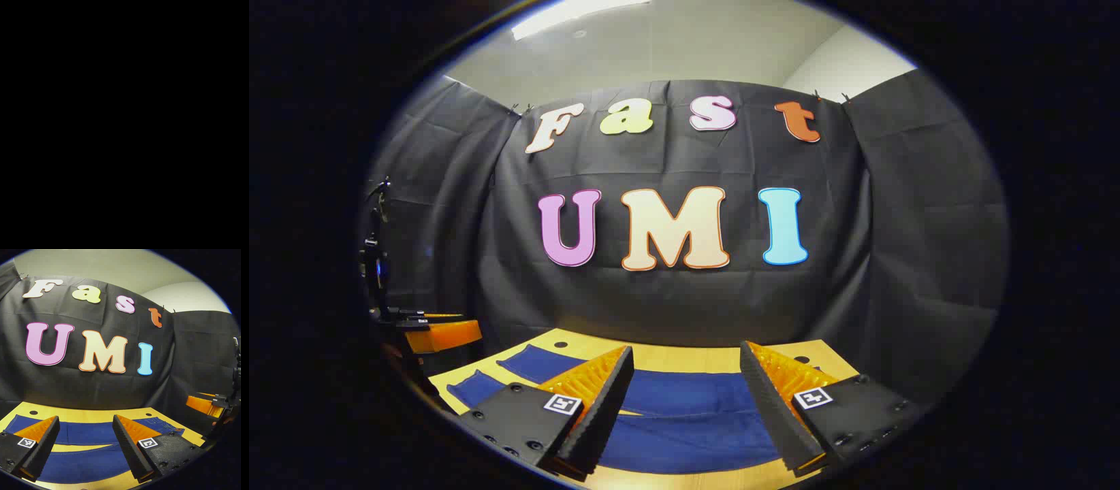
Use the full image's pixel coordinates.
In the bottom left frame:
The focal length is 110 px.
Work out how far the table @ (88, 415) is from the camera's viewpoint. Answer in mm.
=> It's roughly 573 millimeters from the lens.
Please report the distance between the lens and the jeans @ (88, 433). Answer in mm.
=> 399 millimeters.
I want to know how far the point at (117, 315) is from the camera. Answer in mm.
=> Roughly 678 millimeters.
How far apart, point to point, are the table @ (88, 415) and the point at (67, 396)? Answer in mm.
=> Roughly 190 millimeters in a straight line.
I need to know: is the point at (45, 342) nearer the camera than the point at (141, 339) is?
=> yes
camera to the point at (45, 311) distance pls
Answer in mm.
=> 440 millimeters from the camera.
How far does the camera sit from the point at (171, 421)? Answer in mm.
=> That's 623 millimeters.
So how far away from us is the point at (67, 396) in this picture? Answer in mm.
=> 592 millimeters, roughly.
